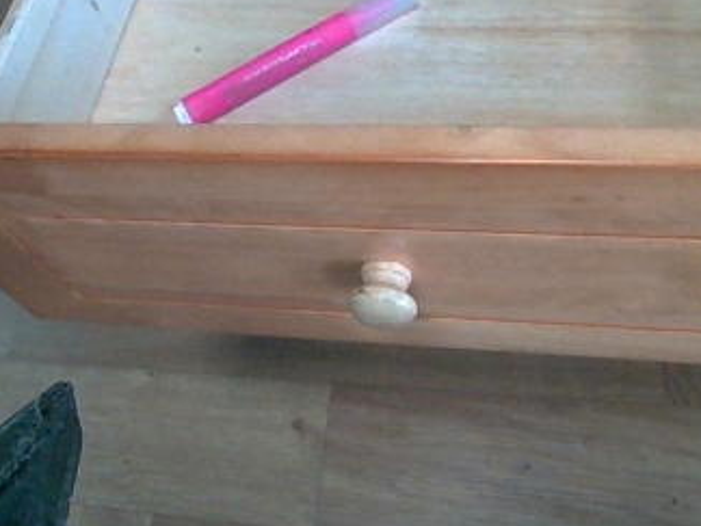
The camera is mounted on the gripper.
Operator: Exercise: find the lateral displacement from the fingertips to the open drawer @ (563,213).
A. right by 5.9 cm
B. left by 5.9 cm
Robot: A
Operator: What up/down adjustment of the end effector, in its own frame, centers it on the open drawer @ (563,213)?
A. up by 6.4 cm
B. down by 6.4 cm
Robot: B
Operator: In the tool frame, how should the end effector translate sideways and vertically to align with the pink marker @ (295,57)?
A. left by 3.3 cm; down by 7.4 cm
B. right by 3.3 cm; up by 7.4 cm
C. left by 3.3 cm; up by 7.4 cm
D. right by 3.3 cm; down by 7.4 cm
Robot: A
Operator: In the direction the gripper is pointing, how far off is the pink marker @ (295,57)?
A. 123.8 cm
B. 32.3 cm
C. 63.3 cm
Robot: B
